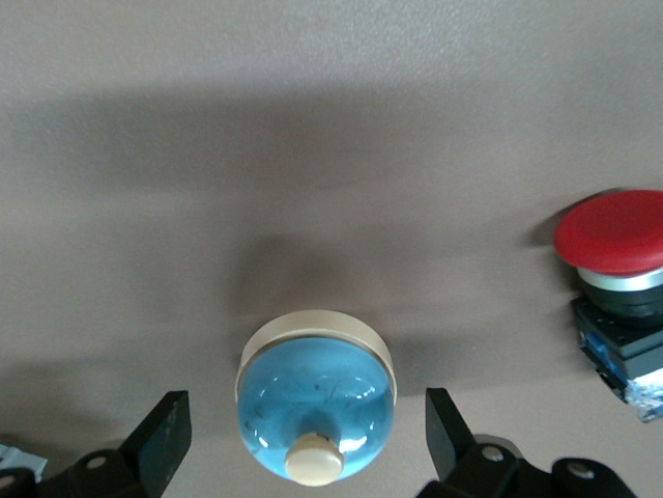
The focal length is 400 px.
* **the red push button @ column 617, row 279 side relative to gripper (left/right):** right
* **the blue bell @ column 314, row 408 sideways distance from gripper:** right by 0.4 centimetres
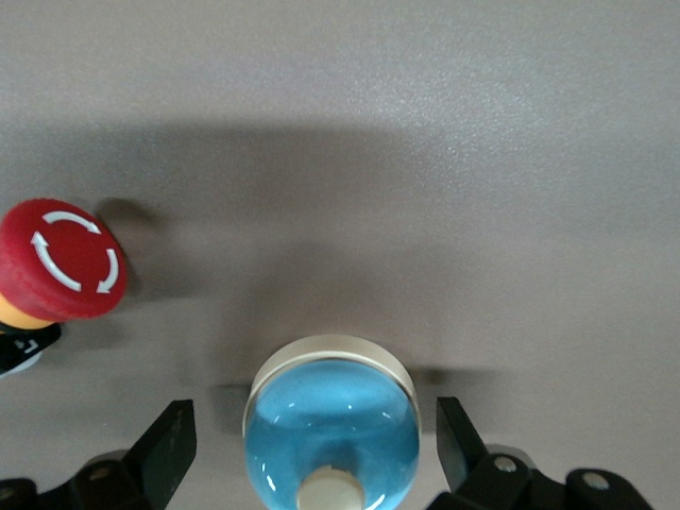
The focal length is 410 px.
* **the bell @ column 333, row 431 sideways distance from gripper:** right by 0.8 centimetres
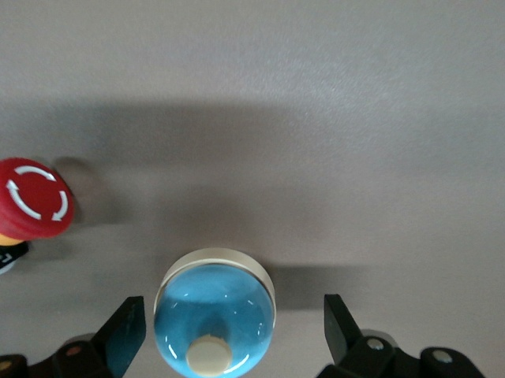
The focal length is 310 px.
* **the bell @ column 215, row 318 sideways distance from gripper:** left by 0.6 centimetres
